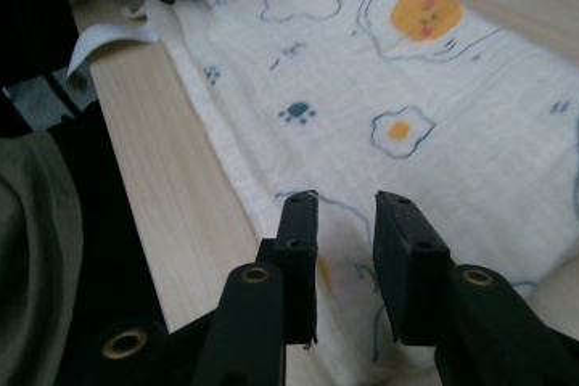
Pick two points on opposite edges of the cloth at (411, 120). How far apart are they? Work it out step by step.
Real size ~ 16.5 cm
Endpoints: (243, 205), (548, 53)
Size in the image = sqrt((548 - 243)**2 + (205 - 53)**2) = 341 px
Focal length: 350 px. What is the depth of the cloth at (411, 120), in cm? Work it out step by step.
Distance from the camera = focal length * real size / size in the image = 350 * 16.5 / 341 = 16.9 cm
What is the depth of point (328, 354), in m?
0.115
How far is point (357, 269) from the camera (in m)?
0.127
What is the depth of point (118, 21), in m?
0.270
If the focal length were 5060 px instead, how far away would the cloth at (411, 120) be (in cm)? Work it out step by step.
Distance from the camera = focal length * real size / size in the image = 5060 * 16.5 / 341 = 244.8 cm
